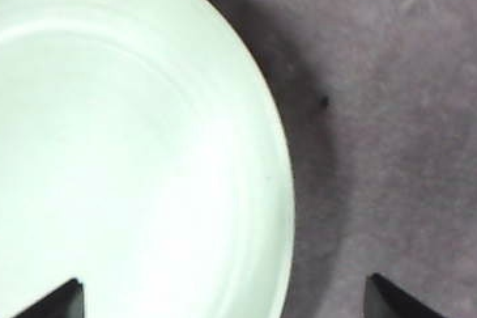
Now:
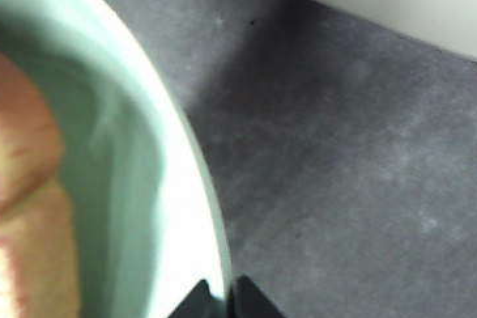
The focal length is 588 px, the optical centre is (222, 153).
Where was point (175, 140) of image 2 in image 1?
moved
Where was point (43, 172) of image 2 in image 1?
out of view
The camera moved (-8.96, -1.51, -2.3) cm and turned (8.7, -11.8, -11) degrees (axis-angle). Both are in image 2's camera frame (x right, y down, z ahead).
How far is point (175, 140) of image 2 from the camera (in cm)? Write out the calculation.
Same point in image 1: it moved, so can't triangulate
Estimated depth: about 10.6 cm
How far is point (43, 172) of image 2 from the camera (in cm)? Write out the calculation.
Same point in image 1: out of view, so can't triangulate
Estimated depth: about 12.1 cm
